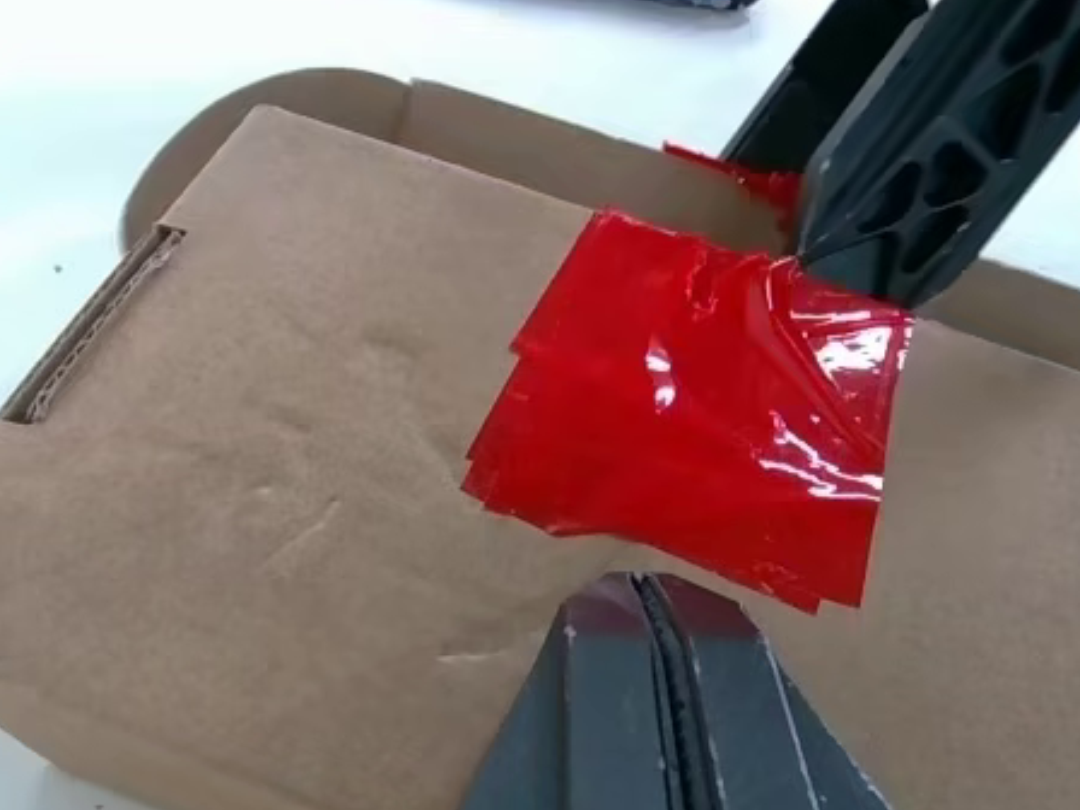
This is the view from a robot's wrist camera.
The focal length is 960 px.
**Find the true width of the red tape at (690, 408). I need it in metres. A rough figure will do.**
Close to 0.05 m.

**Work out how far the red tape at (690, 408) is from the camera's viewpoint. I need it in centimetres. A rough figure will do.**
Depth: 12 cm.

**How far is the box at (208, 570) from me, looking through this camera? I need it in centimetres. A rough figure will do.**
Estimated at 10 cm.

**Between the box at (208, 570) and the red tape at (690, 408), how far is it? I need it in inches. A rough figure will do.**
Around 2 in, point to point.

